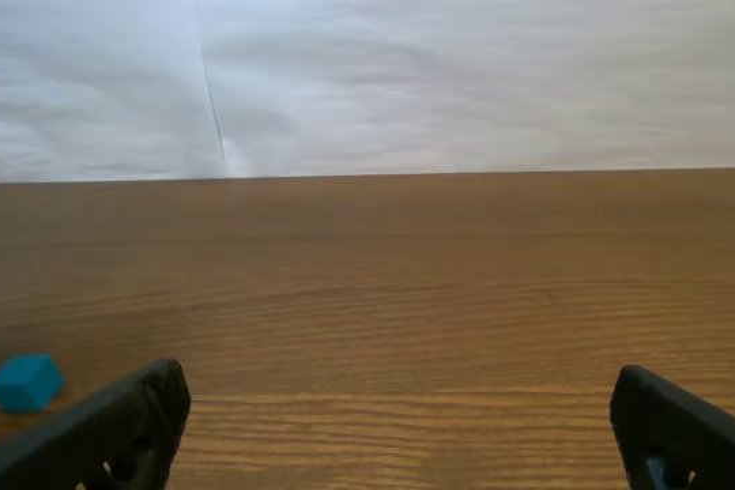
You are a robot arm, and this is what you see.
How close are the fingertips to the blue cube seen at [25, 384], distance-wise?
0.316 m

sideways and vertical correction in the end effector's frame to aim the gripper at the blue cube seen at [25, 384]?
0.248 m left / 0.142 m down

